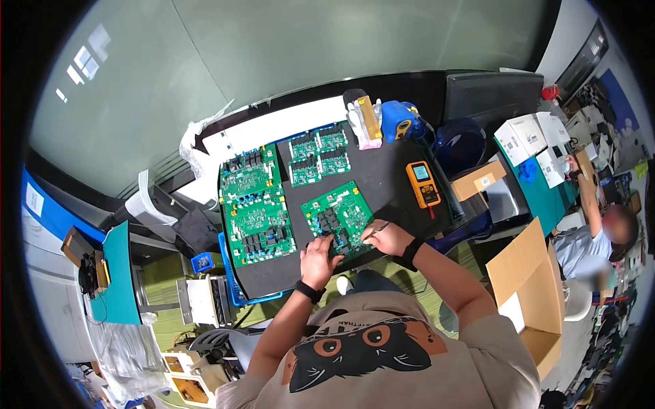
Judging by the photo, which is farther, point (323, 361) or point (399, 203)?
point (399, 203)

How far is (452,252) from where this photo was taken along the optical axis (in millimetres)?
1253

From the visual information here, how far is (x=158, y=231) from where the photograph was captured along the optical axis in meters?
1.005

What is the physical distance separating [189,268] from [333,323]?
157.0 centimetres

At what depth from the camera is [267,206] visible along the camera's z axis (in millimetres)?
593

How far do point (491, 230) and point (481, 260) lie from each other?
0.616m

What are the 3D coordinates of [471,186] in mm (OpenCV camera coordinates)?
(502, -82, 702)

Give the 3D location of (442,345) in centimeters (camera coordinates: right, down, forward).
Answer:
(12.4, 17.1, 19.5)

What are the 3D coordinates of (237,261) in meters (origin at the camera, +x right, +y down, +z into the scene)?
(-0.306, 0.157, 0.543)

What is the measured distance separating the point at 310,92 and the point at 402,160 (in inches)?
21.72

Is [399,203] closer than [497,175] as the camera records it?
Yes

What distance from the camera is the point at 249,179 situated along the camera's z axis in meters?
0.581

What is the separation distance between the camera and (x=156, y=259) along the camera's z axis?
119.0cm

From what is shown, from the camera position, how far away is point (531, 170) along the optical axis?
0.696 meters

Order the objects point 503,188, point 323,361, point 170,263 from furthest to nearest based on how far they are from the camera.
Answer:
point 170,263 > point 503,188 > point 323,361

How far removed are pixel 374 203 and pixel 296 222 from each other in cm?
22.9

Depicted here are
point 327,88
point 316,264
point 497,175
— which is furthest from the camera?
point 327,88

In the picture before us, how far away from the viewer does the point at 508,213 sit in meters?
0.945

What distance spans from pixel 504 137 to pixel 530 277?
25.69 inches

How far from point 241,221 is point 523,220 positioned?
226.4 centimetres

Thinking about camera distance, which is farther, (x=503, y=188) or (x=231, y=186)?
(x=503, y=188)

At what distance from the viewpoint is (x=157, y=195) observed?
883 millimetres

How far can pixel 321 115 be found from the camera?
2.951ft
